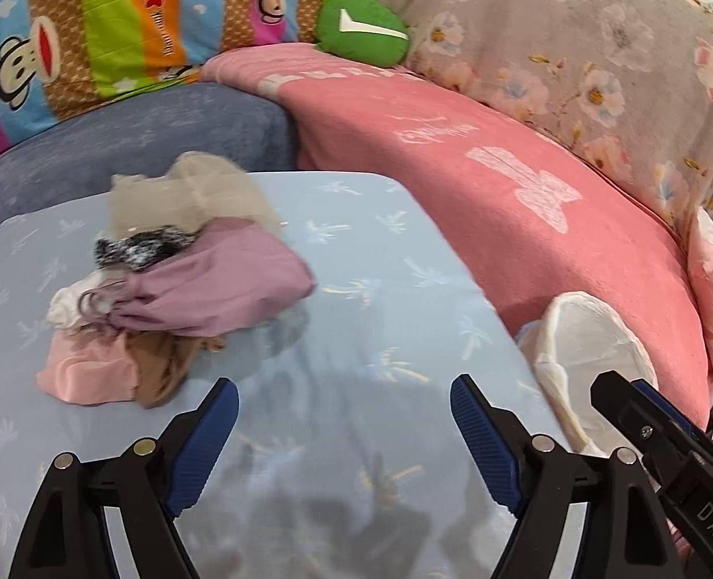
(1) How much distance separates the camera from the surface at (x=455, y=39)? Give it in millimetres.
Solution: ~808mm
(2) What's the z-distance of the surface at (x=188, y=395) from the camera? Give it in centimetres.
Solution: ~20cm
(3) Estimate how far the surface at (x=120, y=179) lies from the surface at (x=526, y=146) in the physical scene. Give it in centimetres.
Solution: ~81cm
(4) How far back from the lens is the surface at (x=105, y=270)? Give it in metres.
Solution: ~0.19m
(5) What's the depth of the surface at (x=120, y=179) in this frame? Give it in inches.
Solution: ~7in
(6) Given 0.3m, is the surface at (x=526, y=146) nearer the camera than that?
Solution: no
